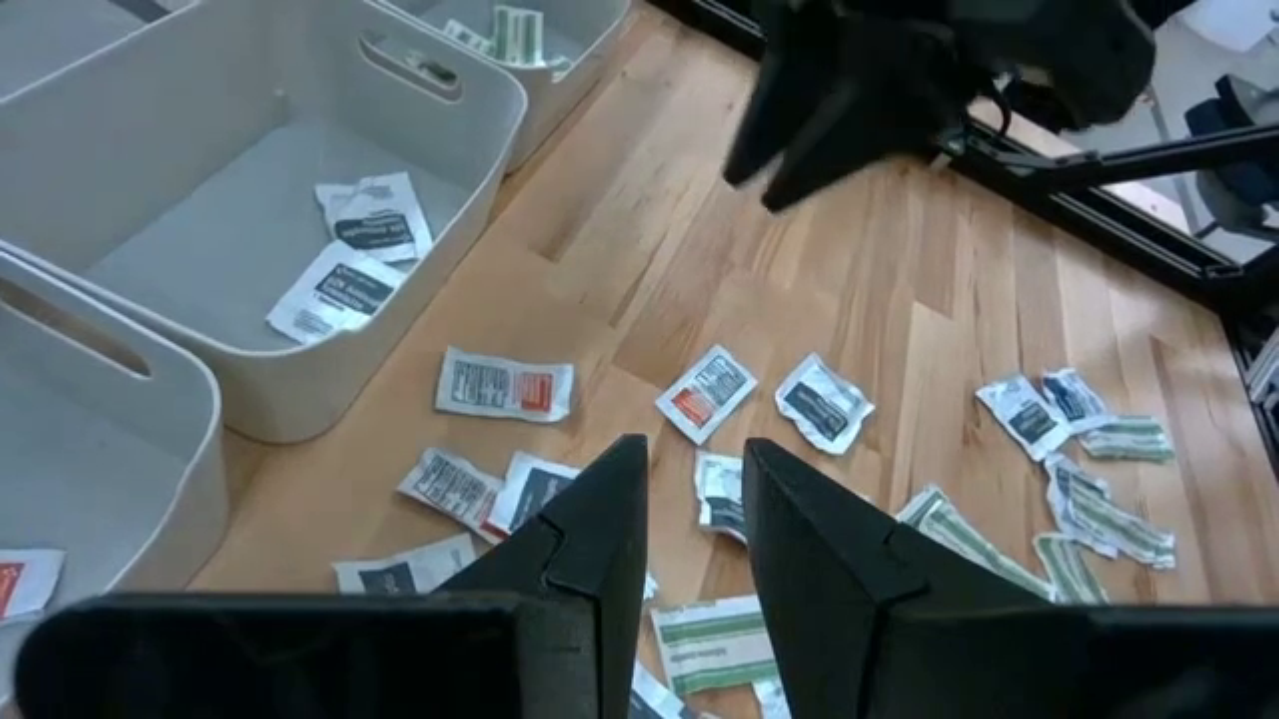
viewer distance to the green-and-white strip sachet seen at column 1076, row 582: 36 cm.
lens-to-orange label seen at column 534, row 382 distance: 32 cm.
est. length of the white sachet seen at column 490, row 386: 6 cm.
